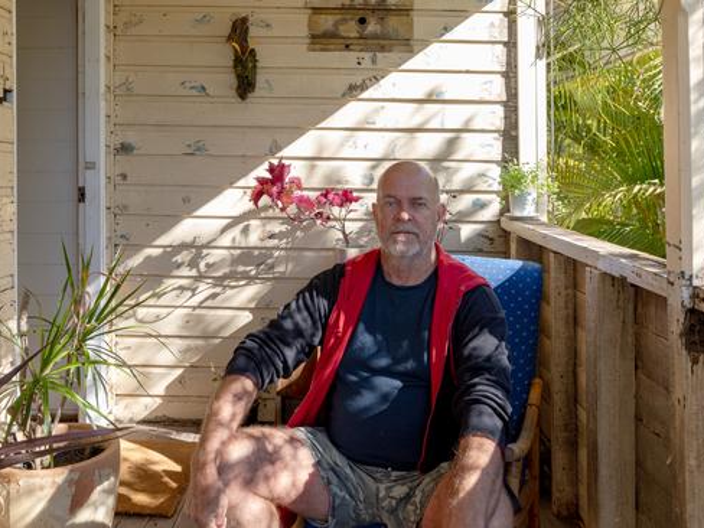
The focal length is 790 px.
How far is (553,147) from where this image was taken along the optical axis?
143 inches

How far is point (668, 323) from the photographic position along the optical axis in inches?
70.3

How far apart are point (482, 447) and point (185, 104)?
2.39 metres

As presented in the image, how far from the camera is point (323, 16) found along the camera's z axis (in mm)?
3470

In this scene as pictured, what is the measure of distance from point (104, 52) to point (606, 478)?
264 cm

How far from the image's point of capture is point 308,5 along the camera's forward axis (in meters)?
3.47

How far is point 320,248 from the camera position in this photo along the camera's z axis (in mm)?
3552

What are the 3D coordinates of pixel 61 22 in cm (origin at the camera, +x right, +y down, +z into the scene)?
(-131, -109, 354)

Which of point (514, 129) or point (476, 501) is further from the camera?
point (514, 129)

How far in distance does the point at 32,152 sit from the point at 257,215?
1084 mm

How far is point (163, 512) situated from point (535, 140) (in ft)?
7.05

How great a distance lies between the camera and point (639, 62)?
10.4 feet

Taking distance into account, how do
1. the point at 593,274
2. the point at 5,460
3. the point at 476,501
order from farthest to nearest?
1. the point at 593,274
2. the point at 476,501
3. the point at 5,460

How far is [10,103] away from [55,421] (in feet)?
3.42

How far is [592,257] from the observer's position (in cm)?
224

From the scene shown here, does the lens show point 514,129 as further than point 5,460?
Yes

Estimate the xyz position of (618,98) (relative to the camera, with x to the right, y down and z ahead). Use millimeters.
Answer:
(1053, -654, 3173)

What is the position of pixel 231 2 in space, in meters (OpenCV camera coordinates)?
(-0.53, -1.15, 3.46)

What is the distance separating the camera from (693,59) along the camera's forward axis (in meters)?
1.63

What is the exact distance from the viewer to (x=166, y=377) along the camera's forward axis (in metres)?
3.60

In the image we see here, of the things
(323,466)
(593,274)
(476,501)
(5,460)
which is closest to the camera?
(5,460)

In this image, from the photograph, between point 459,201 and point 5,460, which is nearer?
point 5,460

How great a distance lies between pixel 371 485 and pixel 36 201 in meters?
2.44
